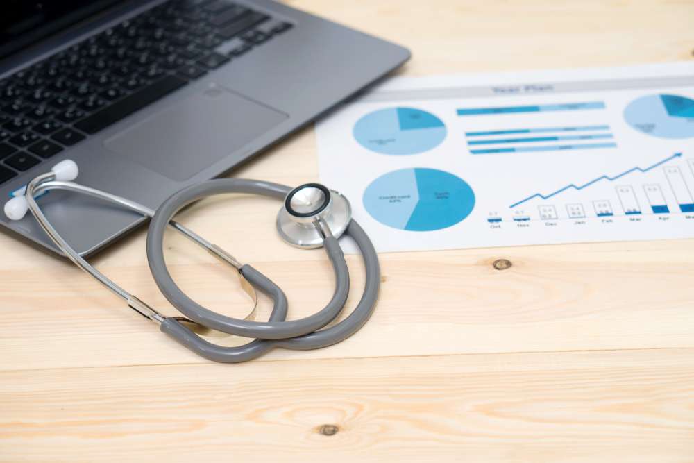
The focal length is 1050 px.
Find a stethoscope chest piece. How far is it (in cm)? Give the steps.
Pixel: (313, 216)
Edges: (277, 228), (349, 203)
Size in the image = √((349 − 277)² + (228 − 203)²) = 76 px
Actual size ≈ 4.5 cm
Distance from the camera = focal length × actual size ÷ size in the image = 1050 × 4.5 ÷ 76 = 62.2 cm
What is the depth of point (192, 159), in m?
0.660
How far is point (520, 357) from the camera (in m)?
0.559
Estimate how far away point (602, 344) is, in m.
0.563
